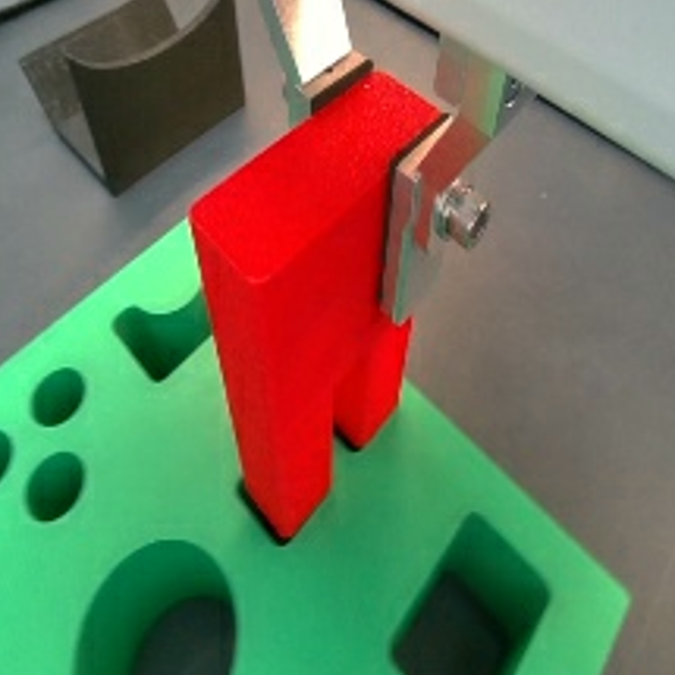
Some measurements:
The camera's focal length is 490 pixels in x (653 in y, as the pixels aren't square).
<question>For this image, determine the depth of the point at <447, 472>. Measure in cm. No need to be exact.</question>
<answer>19 centimetres</answer>
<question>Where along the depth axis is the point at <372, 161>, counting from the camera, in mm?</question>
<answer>116 millimetres</answer>
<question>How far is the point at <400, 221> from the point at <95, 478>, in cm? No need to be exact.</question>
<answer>14 centimetres</answer>
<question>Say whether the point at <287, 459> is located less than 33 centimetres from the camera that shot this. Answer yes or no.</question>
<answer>yes</answer>
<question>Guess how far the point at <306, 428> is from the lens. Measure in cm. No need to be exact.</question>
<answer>14 centimetres</answer>
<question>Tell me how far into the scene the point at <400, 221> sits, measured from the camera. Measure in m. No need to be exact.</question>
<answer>0.12 metres</answer>
